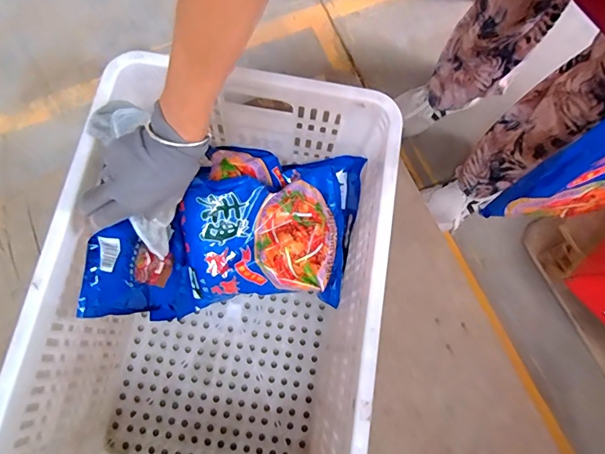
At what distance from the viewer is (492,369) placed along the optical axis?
707mm

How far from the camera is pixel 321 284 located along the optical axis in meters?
0.613

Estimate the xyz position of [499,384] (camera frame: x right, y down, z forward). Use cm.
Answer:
(32.3, 25.9, 69.8)

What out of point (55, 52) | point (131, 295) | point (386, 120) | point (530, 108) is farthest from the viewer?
point (55, 52)

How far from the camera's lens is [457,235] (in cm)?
92.4

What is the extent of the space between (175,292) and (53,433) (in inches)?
9.54

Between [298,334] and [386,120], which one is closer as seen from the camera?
[386,120]

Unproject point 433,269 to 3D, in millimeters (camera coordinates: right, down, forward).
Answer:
(238, 77, 770)

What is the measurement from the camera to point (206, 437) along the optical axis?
641 millimetres

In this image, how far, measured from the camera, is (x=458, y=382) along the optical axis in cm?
70.5

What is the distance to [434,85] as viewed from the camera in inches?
35.59

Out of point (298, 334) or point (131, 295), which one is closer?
point (131, 295)

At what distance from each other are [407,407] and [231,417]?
0.291 m

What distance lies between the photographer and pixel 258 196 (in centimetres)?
62.7

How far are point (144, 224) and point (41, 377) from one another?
196 mm

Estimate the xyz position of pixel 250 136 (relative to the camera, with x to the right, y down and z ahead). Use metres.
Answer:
(-0.079, -0.135, 0.621)

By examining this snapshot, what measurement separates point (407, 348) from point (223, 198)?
0.397 metres

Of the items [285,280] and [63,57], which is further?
[63,57]

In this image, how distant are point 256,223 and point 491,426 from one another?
0.489m

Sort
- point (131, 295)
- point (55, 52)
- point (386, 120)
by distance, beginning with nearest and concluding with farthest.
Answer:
point (386, 120) → point (131, 295) → point (55, 52)

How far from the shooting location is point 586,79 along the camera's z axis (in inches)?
22.19

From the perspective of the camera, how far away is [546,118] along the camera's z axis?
2.191ft

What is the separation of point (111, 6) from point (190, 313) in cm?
77.6
